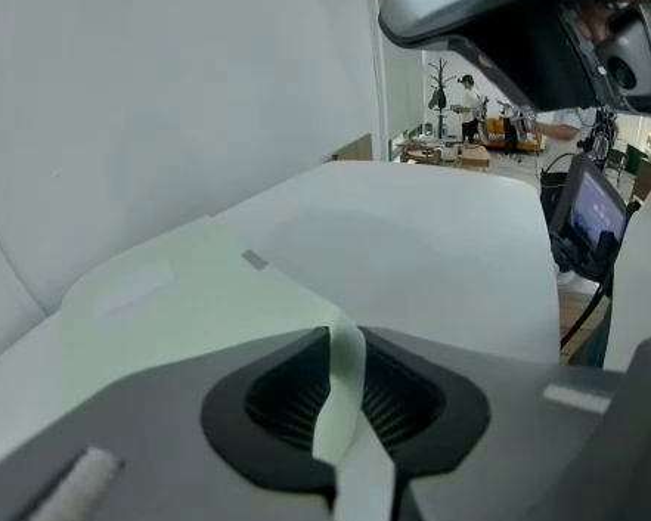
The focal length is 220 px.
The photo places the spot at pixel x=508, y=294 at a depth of 19.1 cm.
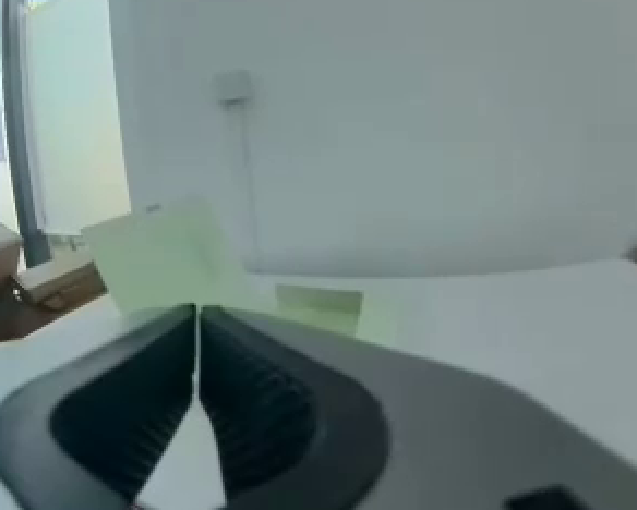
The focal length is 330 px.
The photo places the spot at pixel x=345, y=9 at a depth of 67.1 cm.
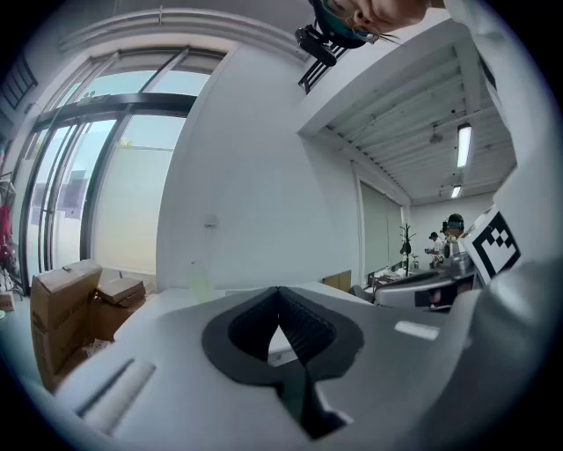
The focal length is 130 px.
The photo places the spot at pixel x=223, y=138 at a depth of 102.3 cm.
